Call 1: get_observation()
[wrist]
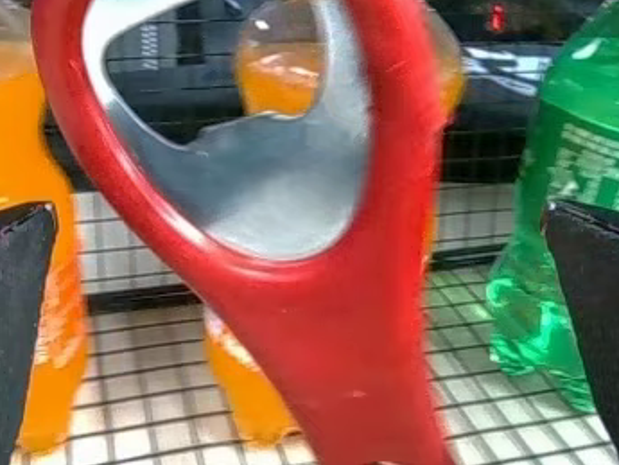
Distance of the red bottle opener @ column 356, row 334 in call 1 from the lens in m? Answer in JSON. {"result_m": 0.104}
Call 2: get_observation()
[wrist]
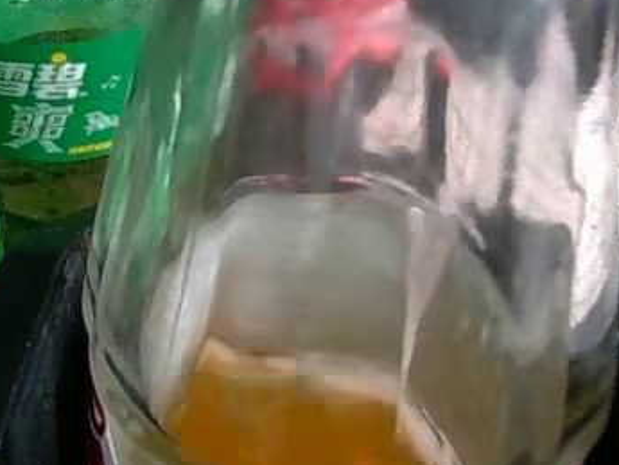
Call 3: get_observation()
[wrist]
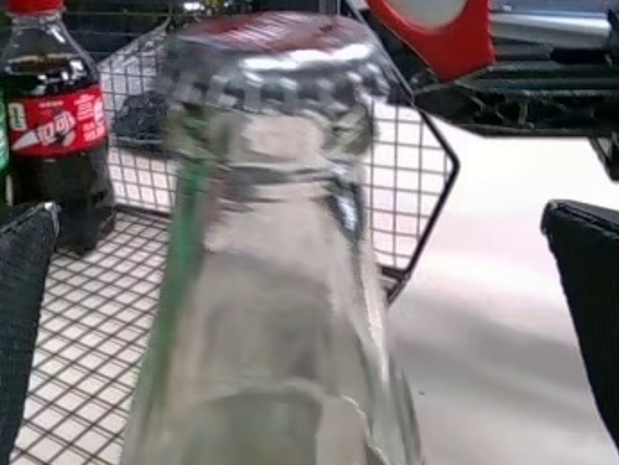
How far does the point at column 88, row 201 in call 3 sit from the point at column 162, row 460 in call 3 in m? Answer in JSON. {"result_m": 0.353}
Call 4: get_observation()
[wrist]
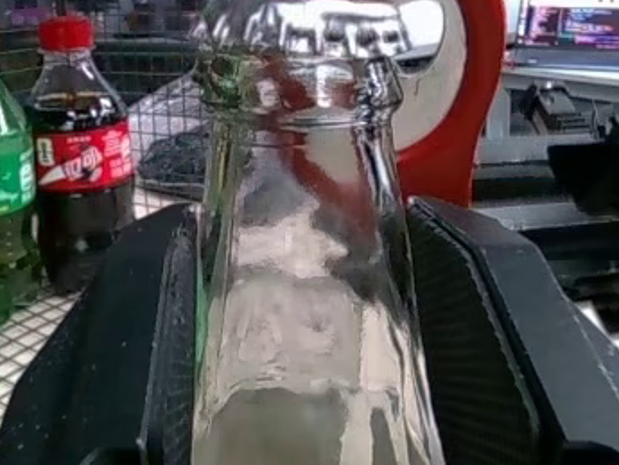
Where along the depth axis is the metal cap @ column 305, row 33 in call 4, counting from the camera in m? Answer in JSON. {"result_m": 0.085}
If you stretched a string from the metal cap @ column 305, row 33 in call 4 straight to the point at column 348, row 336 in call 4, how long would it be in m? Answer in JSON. {"result_m": 0.038}
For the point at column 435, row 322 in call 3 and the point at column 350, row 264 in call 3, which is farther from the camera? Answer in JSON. {"result": "point at column 435, row 322 in call 3"}
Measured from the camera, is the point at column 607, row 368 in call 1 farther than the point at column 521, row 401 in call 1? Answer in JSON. {"result": false}
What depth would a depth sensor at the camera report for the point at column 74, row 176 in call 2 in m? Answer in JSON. {"result_m": 0.169}
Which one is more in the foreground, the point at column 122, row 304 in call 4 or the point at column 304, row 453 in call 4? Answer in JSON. {"result": "point at column 122, row 304 in call 4"}
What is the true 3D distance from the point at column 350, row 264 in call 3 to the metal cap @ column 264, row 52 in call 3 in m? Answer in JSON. {"result_m": 0.033}
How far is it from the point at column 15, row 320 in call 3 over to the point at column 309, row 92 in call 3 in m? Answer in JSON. {"result_m": 0.047}
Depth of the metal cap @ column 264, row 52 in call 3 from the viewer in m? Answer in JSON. {"result_m": 0.091}
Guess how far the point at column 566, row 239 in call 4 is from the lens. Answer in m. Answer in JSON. {"result_m": 0.150}
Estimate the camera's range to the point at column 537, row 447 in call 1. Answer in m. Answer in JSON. {"result_m": 0.260}
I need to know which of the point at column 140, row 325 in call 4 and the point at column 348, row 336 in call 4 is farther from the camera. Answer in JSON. {"result": "point at column 348, row 336 in call 4"}
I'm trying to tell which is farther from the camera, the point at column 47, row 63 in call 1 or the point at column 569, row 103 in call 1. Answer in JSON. {"result": "point at column 569, row 103 in call 1"}
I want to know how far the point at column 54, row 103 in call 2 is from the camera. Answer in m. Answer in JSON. {"result_m": 0.157}
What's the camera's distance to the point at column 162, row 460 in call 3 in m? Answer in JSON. {"result_m": 0.110}
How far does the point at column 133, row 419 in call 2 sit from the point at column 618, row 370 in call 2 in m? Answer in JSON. {"result_m": 0.045}
